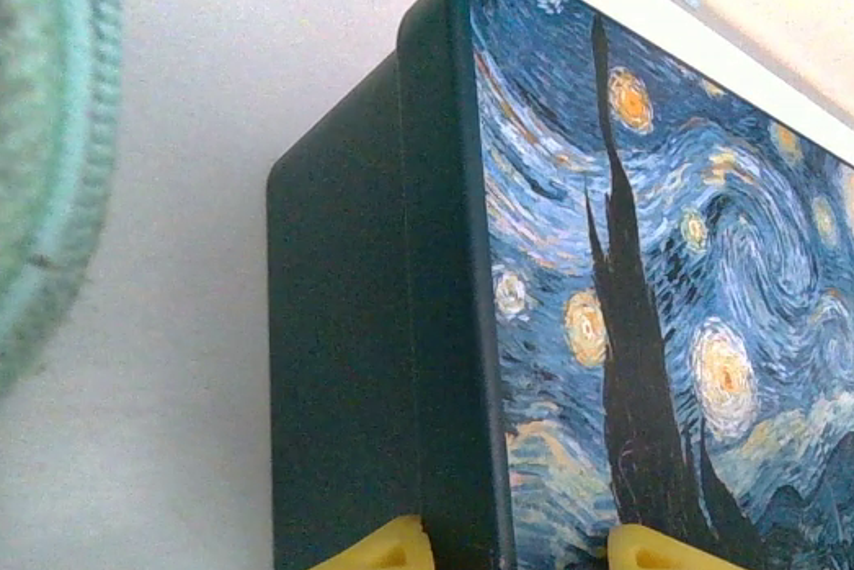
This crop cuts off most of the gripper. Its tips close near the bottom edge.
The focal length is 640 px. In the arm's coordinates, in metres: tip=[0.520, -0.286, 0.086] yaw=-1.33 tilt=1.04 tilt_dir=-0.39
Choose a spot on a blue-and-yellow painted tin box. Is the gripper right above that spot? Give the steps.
Blue-and-yellow painted tin box: pixel (714, 311)
Where the gripper would land: (318, 558)
Error right in the picture: about 0.035 m
Error up in the picture: about 0.044 m
Picture right, in the arm's axes = (cos(yaw), sin(yaw)) = (cos(-1.33), sin(-1.33)) = (0.238, -0.971)
Picture up, in the arm's axes = (-sin(yaw), cos(yaw)) = (0.971, 0.238)
Move = error right * picture right + error up * picture up = 0.035 * (0.238, -0.971) + 0.044 * (0.971, 0.238) = (0.051, -0.024) m
Goal = tip + move = (0.520, -0.286) + (0.051, -0.024) = (0.571, -0.310) m
Length of the move = sqrt(0.051^2 + (-0.024)^2) = 0.056 m
Lined up (within 0.02 m)? 0.056 >= 0.02, so no
